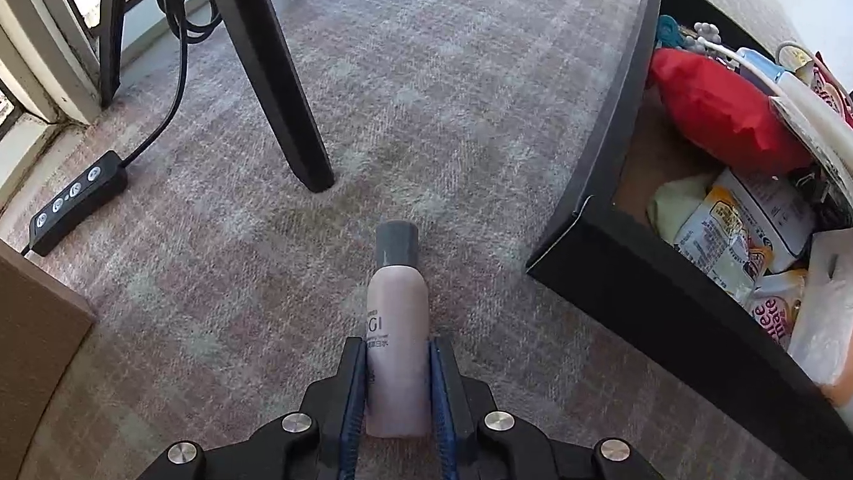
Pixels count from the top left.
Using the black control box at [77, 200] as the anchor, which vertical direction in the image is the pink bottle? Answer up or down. down
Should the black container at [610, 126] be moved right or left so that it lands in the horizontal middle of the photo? left
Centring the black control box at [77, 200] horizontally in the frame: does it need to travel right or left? right
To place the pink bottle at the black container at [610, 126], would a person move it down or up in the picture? up
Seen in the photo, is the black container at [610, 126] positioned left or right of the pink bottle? right
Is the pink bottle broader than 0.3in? yes
